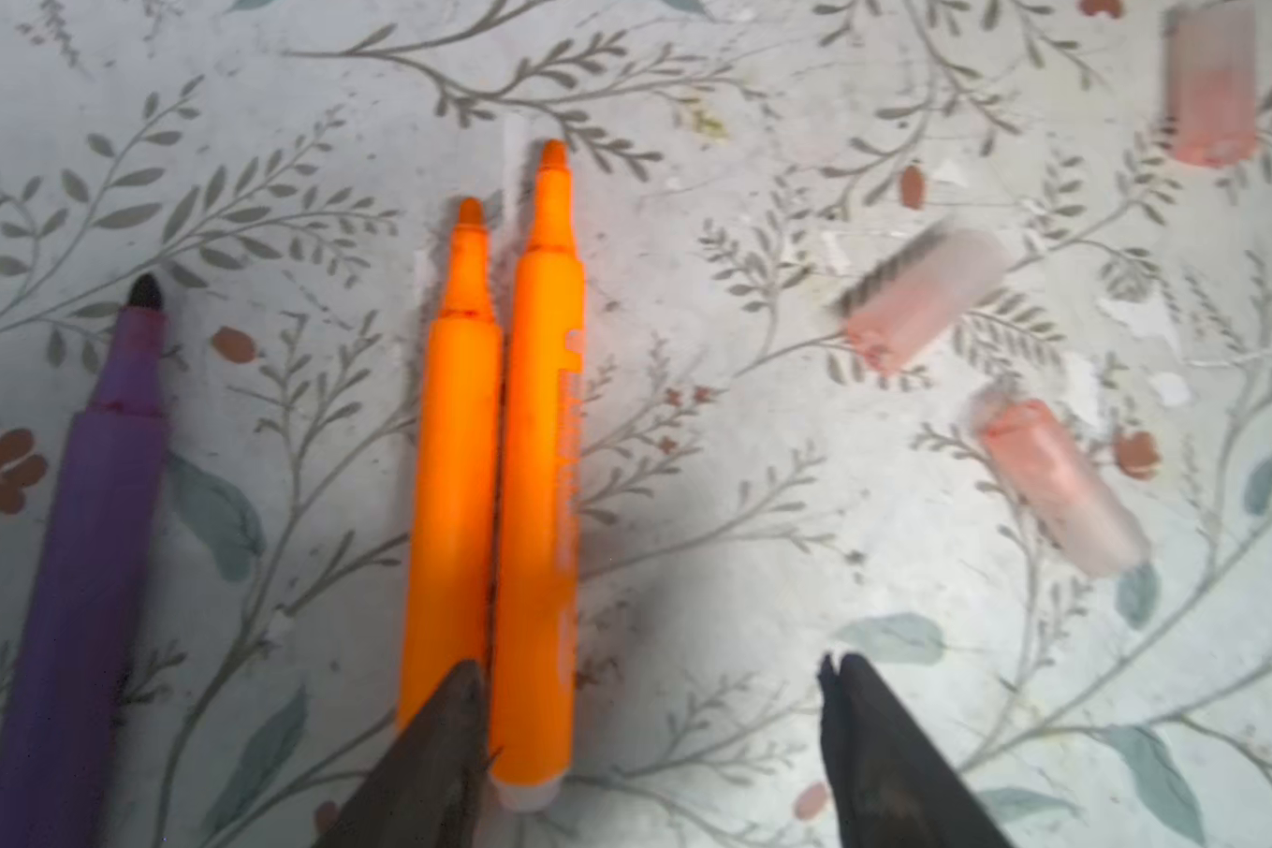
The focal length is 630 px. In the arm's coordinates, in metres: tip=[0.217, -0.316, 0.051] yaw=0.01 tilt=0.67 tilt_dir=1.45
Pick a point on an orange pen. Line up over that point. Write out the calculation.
Orange pen: at (539, 533)
Where the gripper would land: (630, 630)
Offset right in the picture: about -0.019 m
Offset up in the picture: about 0.020 m
Picture right, in the arm's axes = (cos(yaw), sin(yaw)) = (cos(0.01), sin(0.01)) = (1.000, 0.010)
Picture up, in the arm's axes = (-sin(yaw), cos(yaw)) = (-0.010, 1.000)
Move = offset right * picture right + offset up * picture up = -0.019 * (1.000, 0.010) + 0.020 * (-0.010, 1.000) = (-0.019, 0.020) m
Goal = tip + move = (0.217, -0.316) + (-0.019, 0.020) = (0.198, -0.296) m
Length of the move = sqrt((-0.019)^2 + 0.020^2) = 0.028 m
Lined up before moving (within 0.02 m)? 0.028 >= 0.02, so no
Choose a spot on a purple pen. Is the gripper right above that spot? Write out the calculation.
Purple pen: at (47, 794)
Where the gripper would land: (630, 630)
Offset right in the picture: about -0.101 m
Offset up in the picture: about -0.020 m
Picture right, in the arm's axes = (cos(yaw), sin(yaw)) = (cos(0.01), sin(0.01)) = (1.000, 0.010)
Picture up, in the arm's axes = (-sin(yaw), cos(yaw)) = (-0.010, 1.000)
Move = offset right * picture right + offset up * picture up = -0.101 * (1.000, 0.010) + (-0.020) * (-0.010, 1.000) = (-0.101, -0.021) m
Goal = tip + move = (0.217, -0.316) + (-0.101, -0.021) = (0.116, -0.337) m
Length of the move = sqrt((-0.101)^2 + (-0.021)^2) = 0.103 m
Lined up (within 0.02 m)? 0.103 >= 0.02, so no
